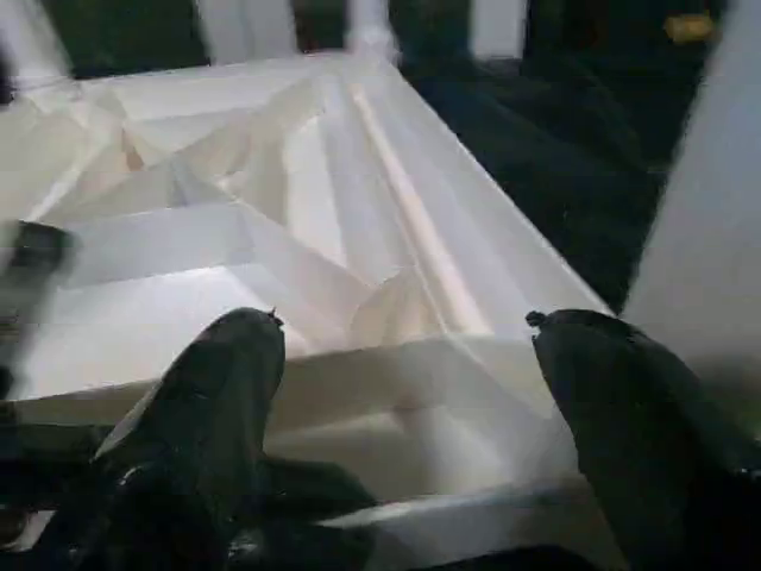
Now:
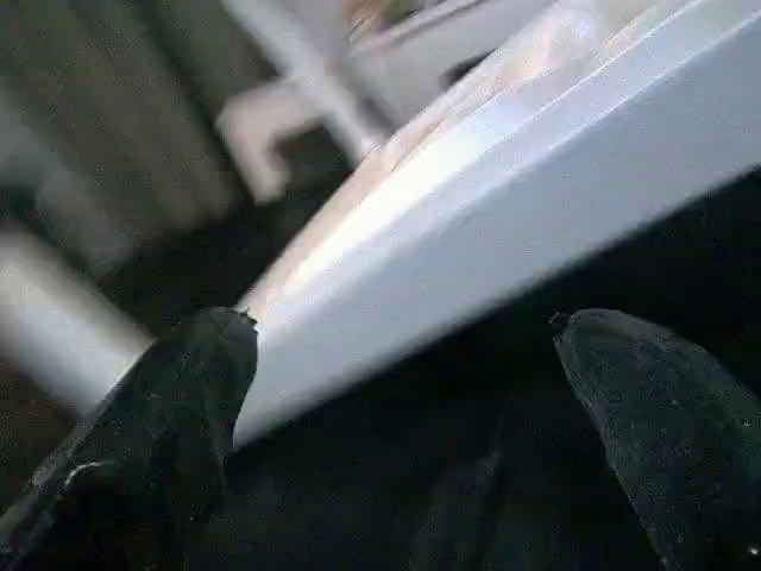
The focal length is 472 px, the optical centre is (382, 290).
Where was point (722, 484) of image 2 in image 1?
on the gripper
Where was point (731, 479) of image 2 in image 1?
on the gripper
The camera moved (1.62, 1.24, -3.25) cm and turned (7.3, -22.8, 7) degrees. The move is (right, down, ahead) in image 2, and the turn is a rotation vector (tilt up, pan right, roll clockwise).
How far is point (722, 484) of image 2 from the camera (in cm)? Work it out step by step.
Match in image 1: it moves with the camera, so can't triangulate
Depth ≈ 5.7 cm
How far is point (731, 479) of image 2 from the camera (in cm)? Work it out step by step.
Match in image 1: it moves with the camera, so can't triangulate
Depth ≈ 5.7 cm
